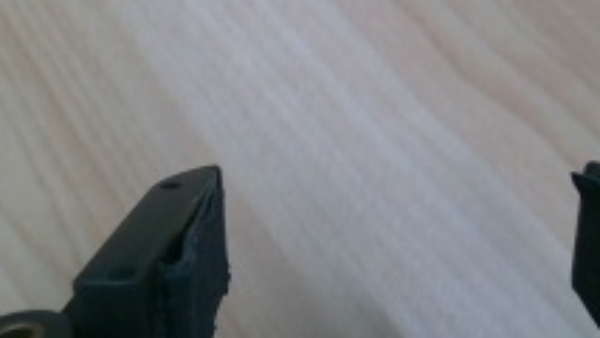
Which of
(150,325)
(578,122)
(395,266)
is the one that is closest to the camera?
(150,325)

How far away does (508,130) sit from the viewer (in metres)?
0.16

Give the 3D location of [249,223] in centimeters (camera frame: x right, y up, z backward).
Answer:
(-1.1, -1.2, -14.0)

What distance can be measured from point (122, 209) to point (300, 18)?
2.68 inches

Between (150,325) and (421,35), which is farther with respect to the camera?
(421,35)

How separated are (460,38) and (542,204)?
52 millimetres

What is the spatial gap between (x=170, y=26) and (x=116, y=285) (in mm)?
101

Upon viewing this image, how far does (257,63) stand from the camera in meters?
0.16

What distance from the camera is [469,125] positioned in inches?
6.27

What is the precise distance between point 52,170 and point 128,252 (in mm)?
72

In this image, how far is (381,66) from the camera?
162 millimetres

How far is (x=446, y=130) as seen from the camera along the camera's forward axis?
15.7 cm

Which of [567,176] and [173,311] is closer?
[173,311]

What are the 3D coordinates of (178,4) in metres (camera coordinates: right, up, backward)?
(-0.031, 0.042, -0.159)

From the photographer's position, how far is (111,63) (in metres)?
0.15

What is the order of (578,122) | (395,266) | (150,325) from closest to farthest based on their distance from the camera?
(150,325) → (395,266) → (578,122)

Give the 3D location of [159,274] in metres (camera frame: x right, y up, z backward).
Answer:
(-0.016, -0.012, -0.073)

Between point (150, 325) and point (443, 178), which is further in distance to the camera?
point (443, 178)

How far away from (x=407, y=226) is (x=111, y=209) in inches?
2.64

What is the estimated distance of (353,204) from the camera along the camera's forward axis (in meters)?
0.14

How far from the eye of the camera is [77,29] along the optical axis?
15.2 cm

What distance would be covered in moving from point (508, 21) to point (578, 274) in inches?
4.00

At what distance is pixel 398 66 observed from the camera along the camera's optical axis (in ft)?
0.53
